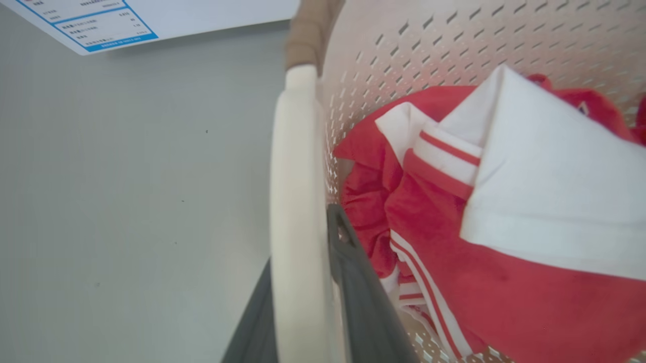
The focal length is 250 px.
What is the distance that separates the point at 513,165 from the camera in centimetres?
10.9

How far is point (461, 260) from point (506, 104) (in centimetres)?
8.0

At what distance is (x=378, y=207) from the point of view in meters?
0.17

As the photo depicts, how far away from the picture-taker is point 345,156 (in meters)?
0.18

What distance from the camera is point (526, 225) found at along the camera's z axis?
4.32 inches

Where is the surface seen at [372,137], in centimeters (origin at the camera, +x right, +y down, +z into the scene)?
(3.4, -2.5, 16.8)

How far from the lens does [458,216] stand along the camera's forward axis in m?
0.13

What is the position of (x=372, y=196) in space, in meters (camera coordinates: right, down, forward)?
(0.036, 0.016, 0.175)

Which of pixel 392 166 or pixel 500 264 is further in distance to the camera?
pixel 392 166

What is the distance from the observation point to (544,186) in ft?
0.34

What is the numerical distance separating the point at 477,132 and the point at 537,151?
25 mm

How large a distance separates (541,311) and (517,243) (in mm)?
35

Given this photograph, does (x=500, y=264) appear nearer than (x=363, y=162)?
Yes

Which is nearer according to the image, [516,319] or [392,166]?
[516,319]

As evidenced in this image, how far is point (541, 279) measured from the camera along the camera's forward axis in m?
0.11

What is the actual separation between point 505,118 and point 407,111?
5.7 cm

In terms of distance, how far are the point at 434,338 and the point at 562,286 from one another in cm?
10.0

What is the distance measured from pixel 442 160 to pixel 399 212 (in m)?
0.04

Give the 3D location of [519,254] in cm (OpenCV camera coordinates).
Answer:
(9.2, 3.7, 11.2)

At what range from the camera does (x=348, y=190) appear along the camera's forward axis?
0.18m

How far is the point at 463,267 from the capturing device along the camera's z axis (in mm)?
127
